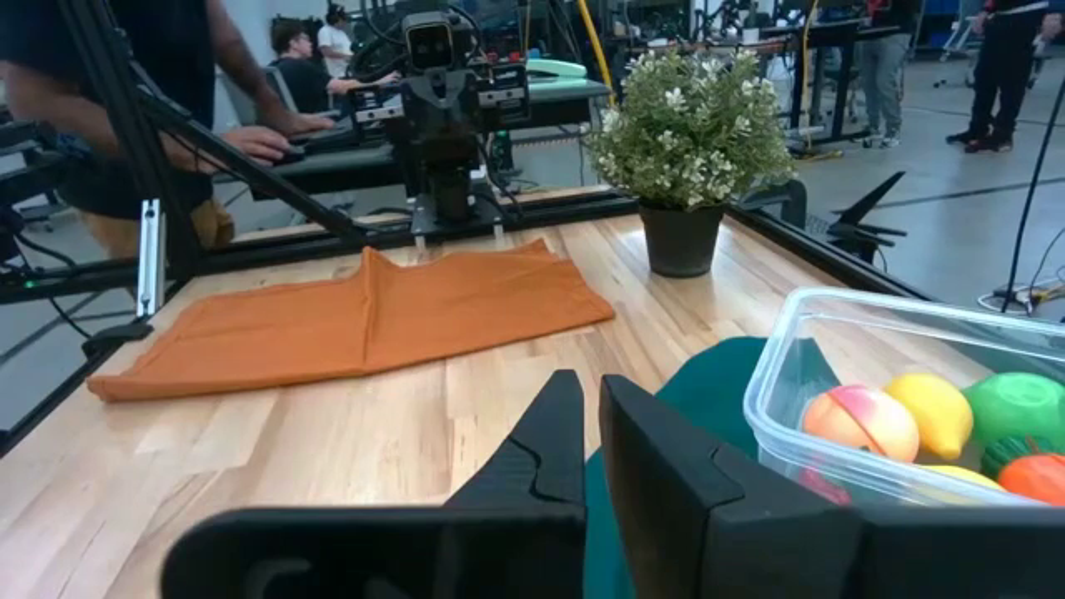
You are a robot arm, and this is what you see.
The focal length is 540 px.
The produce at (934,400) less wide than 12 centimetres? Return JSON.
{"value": true}
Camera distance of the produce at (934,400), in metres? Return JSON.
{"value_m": 0.293}
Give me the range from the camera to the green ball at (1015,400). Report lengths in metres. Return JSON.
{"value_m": 0.286}
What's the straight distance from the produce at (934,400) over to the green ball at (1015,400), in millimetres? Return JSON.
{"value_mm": 39}
